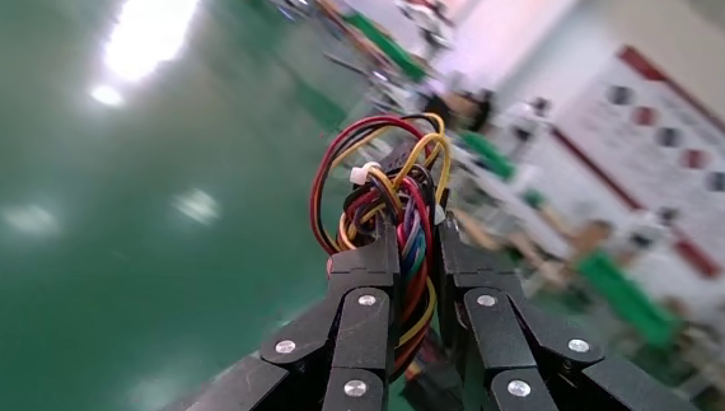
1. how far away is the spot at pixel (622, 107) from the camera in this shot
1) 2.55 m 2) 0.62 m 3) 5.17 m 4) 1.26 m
3
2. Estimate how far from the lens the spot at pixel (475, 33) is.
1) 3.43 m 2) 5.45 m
2
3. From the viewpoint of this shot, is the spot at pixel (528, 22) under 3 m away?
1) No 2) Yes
1
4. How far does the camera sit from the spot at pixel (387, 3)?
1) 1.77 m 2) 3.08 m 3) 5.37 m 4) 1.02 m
3
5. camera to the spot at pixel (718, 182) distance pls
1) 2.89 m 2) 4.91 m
2
